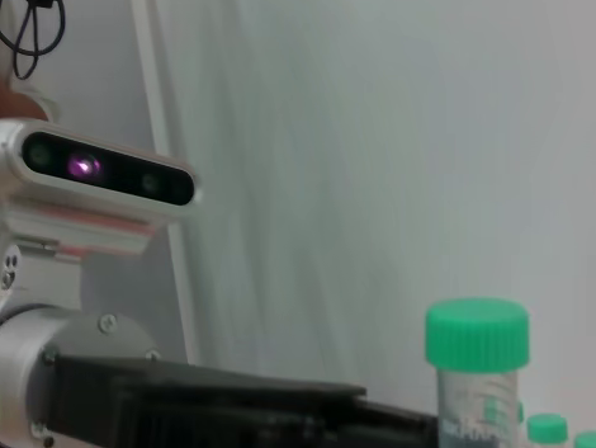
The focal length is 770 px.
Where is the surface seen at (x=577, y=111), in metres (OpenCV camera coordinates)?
(0.219, -0.088, 0.611)

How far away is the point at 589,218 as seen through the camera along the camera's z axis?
2.013 ft

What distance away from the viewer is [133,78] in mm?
1817

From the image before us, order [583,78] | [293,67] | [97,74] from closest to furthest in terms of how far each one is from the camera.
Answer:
1. [583,78]
2. [293,67]
3. [97,74]

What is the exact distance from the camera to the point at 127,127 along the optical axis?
71.85 inches

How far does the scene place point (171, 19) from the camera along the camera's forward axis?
161.3cm

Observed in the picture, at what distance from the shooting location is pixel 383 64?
2.840ft

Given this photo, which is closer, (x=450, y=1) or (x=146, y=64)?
(x=450, y=1)

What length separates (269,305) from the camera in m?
1.30

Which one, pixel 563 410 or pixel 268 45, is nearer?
pixel 563 410

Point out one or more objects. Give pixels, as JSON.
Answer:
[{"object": "tube", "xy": [479, 438]}]

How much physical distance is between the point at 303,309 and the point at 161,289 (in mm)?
809

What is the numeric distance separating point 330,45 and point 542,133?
396mm

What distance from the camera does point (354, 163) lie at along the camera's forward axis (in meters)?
0.96

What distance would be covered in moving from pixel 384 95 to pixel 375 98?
0.02 metres

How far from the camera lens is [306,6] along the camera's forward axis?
1.02 metres

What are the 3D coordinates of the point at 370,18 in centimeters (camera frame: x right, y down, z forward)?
(8.2, -23.2, 87.8)

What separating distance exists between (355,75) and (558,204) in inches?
14.09
